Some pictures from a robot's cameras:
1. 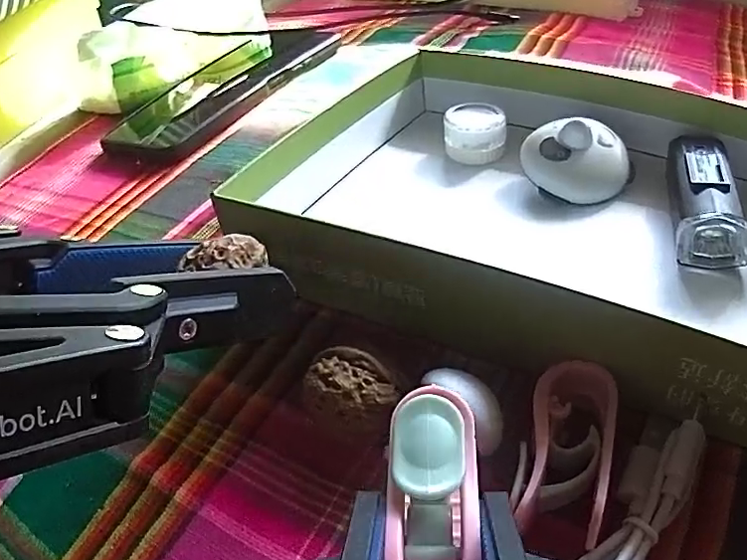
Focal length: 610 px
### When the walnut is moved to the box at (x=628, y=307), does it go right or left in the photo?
right

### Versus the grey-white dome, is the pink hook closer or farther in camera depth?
closer

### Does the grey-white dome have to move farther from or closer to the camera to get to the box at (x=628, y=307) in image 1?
closer

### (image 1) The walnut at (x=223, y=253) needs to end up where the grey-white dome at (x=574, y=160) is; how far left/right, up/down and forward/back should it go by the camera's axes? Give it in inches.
right by 4 / up by 2 / forward by 3

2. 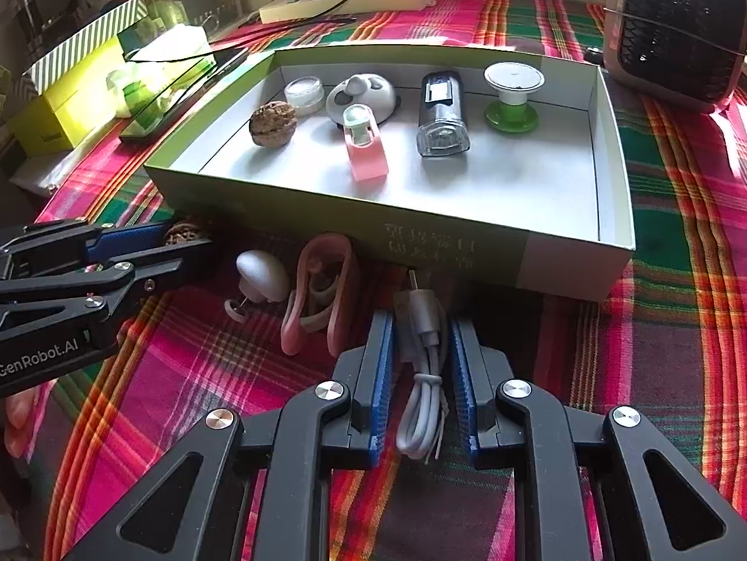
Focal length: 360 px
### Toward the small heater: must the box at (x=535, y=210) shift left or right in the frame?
right

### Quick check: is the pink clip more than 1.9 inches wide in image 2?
No

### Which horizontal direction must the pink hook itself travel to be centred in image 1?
left

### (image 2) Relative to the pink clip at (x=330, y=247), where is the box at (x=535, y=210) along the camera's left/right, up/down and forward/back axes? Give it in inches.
right by 4 / up by 1 / forward by 1

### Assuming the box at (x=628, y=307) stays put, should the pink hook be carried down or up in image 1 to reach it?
up

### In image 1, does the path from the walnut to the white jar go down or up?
up

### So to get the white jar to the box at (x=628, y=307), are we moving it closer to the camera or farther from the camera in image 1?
closer

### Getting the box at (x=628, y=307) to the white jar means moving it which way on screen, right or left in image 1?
left

